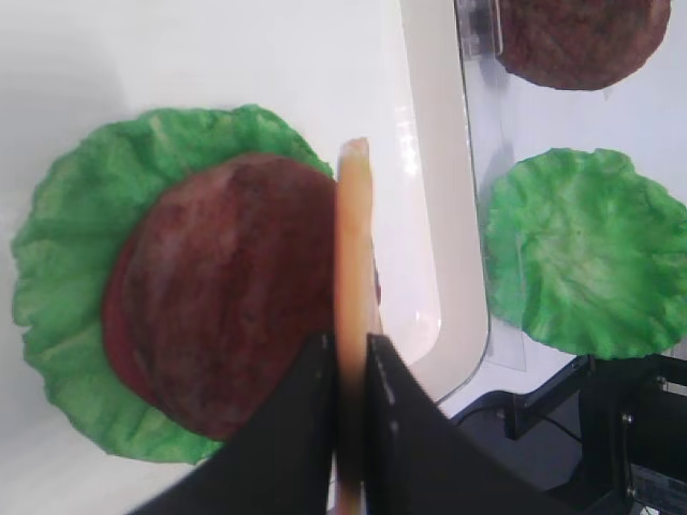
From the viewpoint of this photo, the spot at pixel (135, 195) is 0.159 m away.
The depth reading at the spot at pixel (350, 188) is 0.098 m.
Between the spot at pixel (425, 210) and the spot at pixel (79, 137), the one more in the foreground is the spot at pixel (79, 137).
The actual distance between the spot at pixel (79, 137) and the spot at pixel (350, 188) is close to 0.111 m.
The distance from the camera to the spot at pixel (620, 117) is 0.408 m.
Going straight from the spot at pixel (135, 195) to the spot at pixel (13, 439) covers 0.084 m.
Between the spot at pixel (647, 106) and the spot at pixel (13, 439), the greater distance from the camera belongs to the spot at pixel (647, 106).
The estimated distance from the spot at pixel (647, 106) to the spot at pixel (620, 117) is 0.048 m.
